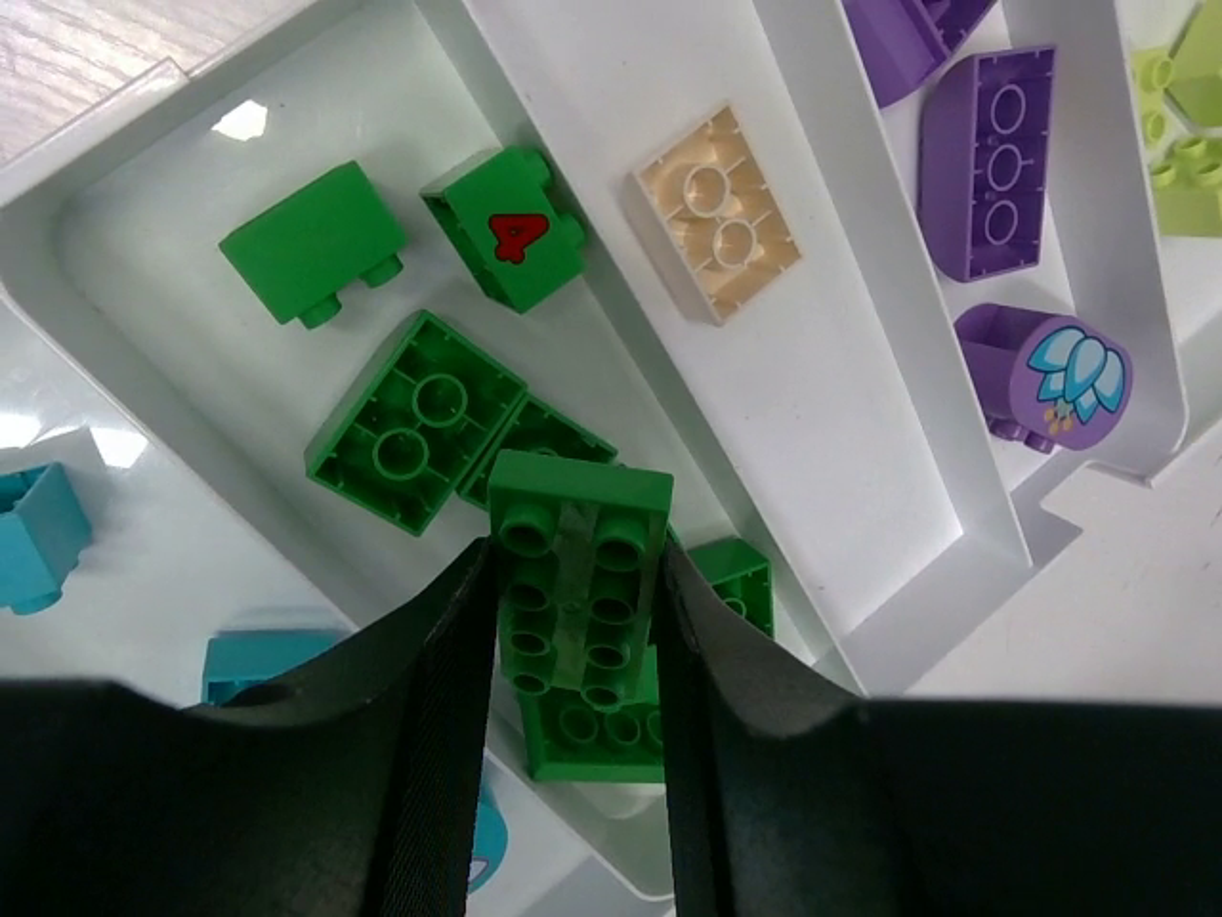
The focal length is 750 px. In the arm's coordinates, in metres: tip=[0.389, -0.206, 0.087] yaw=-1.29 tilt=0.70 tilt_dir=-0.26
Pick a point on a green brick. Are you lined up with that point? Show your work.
Green brick: pixel (329, 237)
Where the gripper would land if it went straight down: (578, 552)
Gap right in the image ≈ -0.040 m
Gap up in the image ≈ 0.060 m
Image right, in the arm's axes = (cos(yaw), sin(yaw)) = (cos(-1.29), sin(-1.29)) = (0.277, -0.961)
Image up, in the arm's axes = (-sin(yaw), cos(yaw)) = (0.961, 0.277)
Move = gap right · image right + gap up · image up = -0.040 · (0.277, -0.961) + 0.060 · (0.961, 0.277) = (0.047, 0.055) m
Target = tip + move = (0.389, -0.206) + (0.047, 0.055) = (0.436, -0.151) m
Length of the move = √(0.047² + 0.055²) = 0.072 m
Lined up (within 0.02 m)? 0.072 ≥ 0.02, so no
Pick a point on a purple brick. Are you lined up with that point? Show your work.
Purple brick: pixel (986, 119)
Where the gripper would land if it went straight down: (578, 552)
Gap right in the image ≈ 0.144 m
Gap up in the image ≈ 0.095 m
Image right, in the arm's axes = (cos(yaw), sin(yaw)) = (cos(-1.29), sin(-1.29)) = (0.277, -0.961)
Image up, in the arm's axes = (-sin(yaw), cos(yaw)) = (0.961, 0.277)
Move = gap right · image right + gap up · image up = 0.144 · (0.277, -0.961) + 0.095 · (0.961, 0.277) = (0.131, -0.112) m
Target = tip + move = (0.389, -0.206) + (0.131, -0.112) = (0.520, -0.318) m
Length of the move = √(0.131² + (-0.112)²) = 0.172 m
Lined up (within 0.02 m)? 0.172 ≥ 0.02, so no
